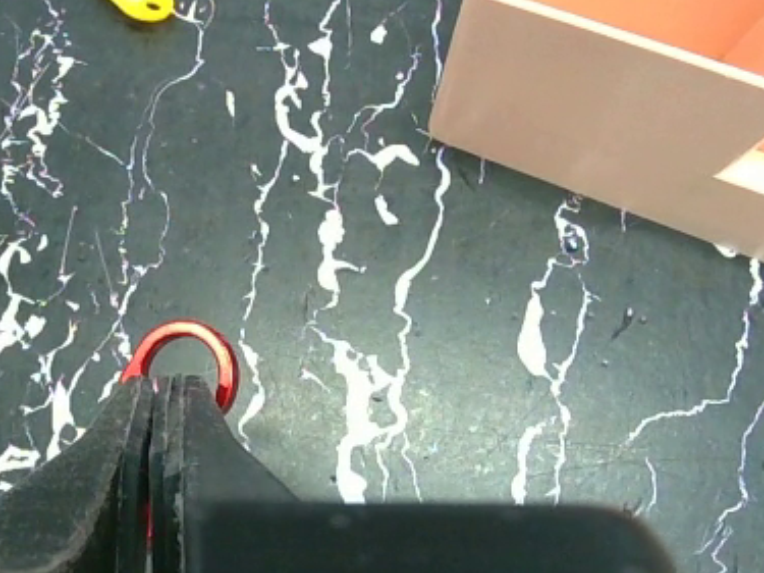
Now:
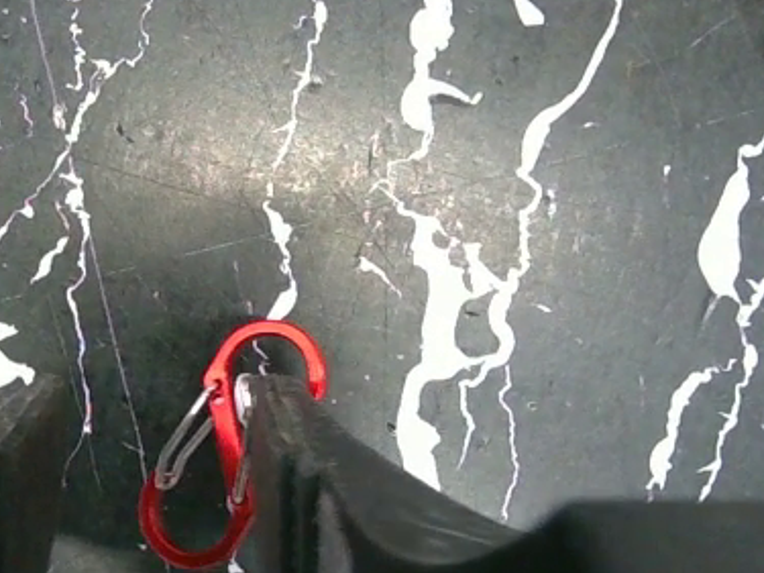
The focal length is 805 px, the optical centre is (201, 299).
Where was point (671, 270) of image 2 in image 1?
[502, 362]
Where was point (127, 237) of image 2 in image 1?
[158, 369]
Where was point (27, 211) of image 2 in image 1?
[96, 357]
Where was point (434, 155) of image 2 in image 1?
[341, 304]
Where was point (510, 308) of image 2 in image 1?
[401, 395]
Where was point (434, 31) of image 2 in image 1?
[333, 233]
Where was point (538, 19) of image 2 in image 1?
[394, 220]
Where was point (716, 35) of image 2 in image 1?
[503, 220]
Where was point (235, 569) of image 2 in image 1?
out of view
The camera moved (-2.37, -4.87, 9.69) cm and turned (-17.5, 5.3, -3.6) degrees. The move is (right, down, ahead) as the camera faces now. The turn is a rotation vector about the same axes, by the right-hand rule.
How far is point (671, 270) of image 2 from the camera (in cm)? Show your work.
In image 1: (502, 362)
Lens distortion: small
With the camera's turn undone = (502, 362) rotated by (17.5, -5.3, 3.6) degrees = (428, 131)
Shift in x = 428 − 671 = -243 px
Pixels from centre = 428 − 201 = 227 px
Depth = (focal length × move right − pixels from centre × move ahead) / shift = (805 × (-2.37) − 227 × 9.69) / (-243) = (-1907.85 − 2199.63) / (-243) = -4107.48 / (-243) = 16.9 cm
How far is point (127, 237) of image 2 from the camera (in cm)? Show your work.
In image 1: (158, 369)
Lens distortion: small
With the camera's turn undone = (158, 369) rotated by (17.5, -5.3, 3.6) degrees = (84, 114)
Shift in y = 114 − 237 = -123 px
Pixels from centre = 114 − 299 = -185 px
Depth = (focal length × move down − pixels from centre × move ahead) / shift = (805 × (-4.87) − (-185) × 9.69) / (-123) = (-3920.35 − (-1792.65)) / (-123) = -2127.7 / (-123) = 17.3 cm
